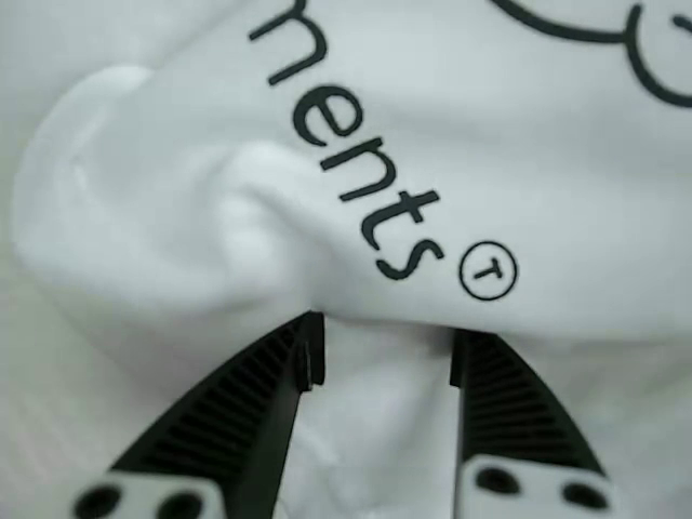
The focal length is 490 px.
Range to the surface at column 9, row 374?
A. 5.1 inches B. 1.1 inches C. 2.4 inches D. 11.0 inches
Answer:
A
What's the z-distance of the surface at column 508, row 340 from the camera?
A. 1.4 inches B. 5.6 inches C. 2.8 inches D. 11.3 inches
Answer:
B
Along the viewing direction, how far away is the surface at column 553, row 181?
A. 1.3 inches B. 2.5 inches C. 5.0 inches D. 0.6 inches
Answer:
C
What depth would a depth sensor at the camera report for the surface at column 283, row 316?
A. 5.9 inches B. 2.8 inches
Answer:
A
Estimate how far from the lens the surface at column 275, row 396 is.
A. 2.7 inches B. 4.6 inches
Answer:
B
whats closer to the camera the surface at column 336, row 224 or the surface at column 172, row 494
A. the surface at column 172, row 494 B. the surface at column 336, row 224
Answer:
A
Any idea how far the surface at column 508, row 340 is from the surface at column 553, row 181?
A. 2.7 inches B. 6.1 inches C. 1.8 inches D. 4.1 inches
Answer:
C
